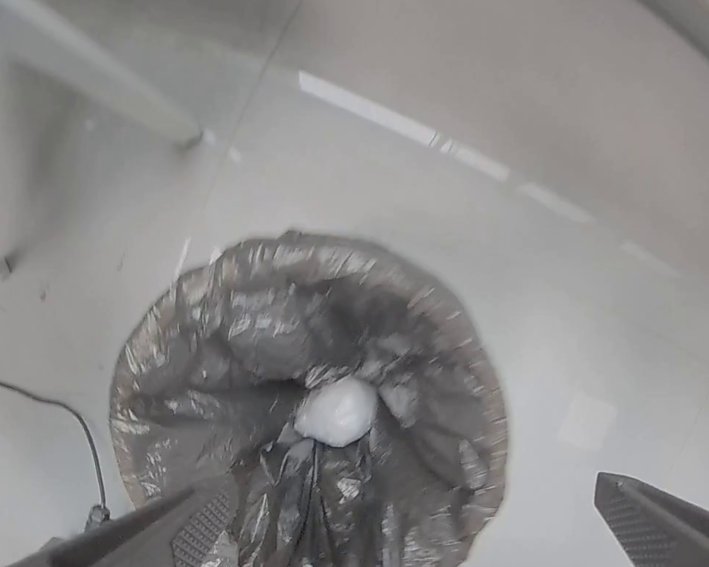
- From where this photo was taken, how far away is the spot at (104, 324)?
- 43.5 cm
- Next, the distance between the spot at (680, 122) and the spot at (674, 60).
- 10.0 cm
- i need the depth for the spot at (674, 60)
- 38.9 cm
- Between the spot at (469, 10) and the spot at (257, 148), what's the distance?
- 30.6 cm
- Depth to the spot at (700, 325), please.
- 43.2 cm
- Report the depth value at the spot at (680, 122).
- 40.0 cm
